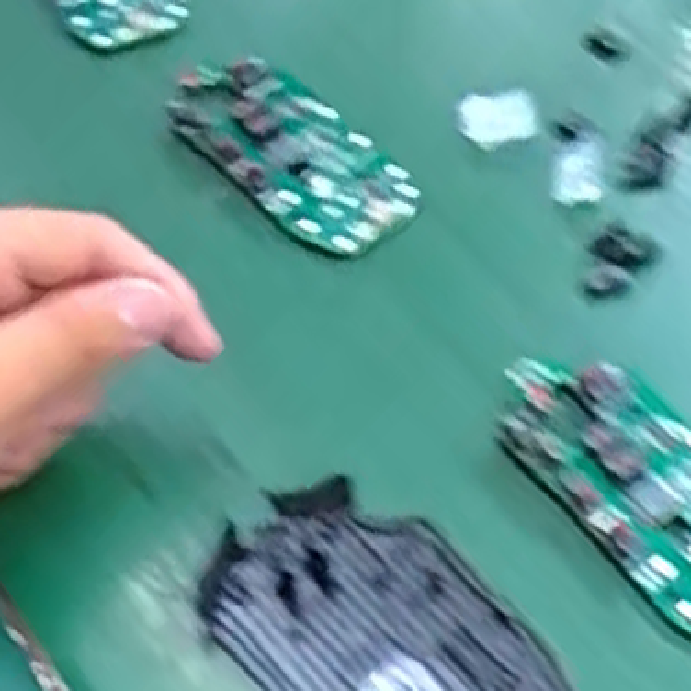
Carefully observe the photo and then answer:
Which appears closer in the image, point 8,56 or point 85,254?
point 85,254

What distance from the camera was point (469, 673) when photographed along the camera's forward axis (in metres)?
0.34

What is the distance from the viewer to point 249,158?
1.468 ft

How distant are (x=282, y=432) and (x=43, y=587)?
0.11 metres

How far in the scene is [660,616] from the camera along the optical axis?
1.155ft

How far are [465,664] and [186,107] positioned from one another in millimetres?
220

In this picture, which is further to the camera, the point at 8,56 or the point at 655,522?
the point at 8,56

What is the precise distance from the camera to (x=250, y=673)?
34.5 cm

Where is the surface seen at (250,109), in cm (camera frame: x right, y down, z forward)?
(-3.3, -8.1, 45.7)

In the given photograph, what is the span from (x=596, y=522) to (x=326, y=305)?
14.5 cm

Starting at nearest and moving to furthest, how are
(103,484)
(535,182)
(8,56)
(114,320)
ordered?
(114,320) → (103,484) → (535,182) → (8,56)

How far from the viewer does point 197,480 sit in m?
0.41

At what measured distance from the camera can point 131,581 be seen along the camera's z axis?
1.330 ft

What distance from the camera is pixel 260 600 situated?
35.3 cm

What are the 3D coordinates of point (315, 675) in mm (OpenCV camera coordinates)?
(-8, 84, 341)

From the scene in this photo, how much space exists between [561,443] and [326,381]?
0.12m

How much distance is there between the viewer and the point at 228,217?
0.47 metres

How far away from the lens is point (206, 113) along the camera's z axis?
465 millimetres

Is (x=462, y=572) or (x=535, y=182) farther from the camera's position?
(x=535, y=182)

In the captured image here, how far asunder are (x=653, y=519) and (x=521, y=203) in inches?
5.02

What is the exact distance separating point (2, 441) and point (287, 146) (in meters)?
0.17

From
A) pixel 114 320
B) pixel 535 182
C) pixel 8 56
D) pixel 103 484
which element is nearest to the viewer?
pixel 114 320

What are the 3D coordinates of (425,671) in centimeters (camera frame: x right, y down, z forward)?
(2.0, 8.3, 34.1)
